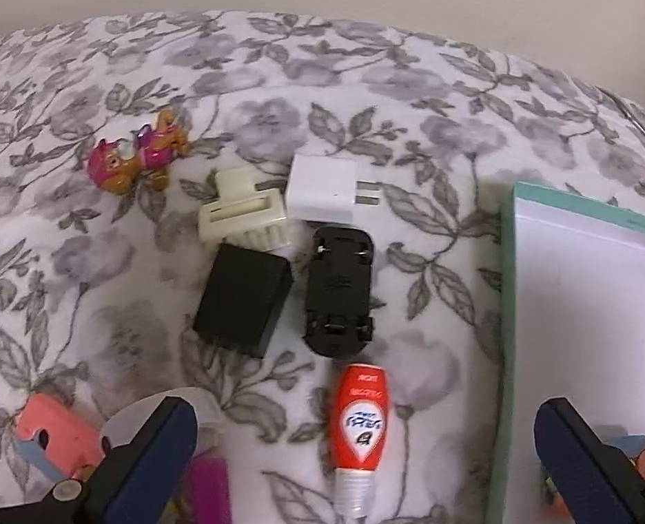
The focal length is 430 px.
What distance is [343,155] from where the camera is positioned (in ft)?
0.981

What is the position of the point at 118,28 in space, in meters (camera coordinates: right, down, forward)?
(-0.263, -0.294, 0.431)

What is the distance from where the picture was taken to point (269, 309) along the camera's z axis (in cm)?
21.2

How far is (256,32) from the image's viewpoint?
39.8cm

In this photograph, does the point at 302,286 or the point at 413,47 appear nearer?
the point at 302,286

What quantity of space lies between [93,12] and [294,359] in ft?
1.893

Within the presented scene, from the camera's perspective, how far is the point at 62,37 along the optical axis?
0.439 m

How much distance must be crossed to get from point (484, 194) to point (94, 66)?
419 mm

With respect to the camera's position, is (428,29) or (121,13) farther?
(121,13)

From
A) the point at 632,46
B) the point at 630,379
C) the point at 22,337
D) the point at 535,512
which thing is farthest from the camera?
the point at 632,46

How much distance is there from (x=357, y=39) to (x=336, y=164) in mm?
207

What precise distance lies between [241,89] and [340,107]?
8.7cm

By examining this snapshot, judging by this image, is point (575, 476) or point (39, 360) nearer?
point (575, 476)

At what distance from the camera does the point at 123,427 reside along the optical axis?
0.535ft

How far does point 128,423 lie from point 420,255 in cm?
18.9

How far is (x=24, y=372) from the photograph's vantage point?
8.50 inches

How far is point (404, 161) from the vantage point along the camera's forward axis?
0.295 meters

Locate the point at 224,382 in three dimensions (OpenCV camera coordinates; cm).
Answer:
(-5.3, 6.4, 21.7)

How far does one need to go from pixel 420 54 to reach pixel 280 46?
0.137 m

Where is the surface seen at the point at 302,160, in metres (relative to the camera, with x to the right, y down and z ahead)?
(-0.013, -0.065, 0.264)

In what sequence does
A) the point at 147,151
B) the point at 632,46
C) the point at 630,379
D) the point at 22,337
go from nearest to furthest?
the point at 630,379
the point at 22,337
the point at 147,151
the point at 632,46

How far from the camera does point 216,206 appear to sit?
25.2 cm

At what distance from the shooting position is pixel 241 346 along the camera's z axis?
209 mm
